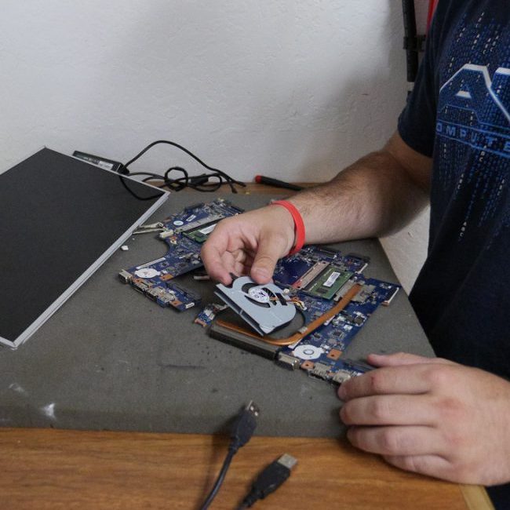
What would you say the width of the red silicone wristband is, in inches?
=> around 0.5 inches
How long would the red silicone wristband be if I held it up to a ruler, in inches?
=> around 2.7 inches
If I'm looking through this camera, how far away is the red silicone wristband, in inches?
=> around 43.1 inches
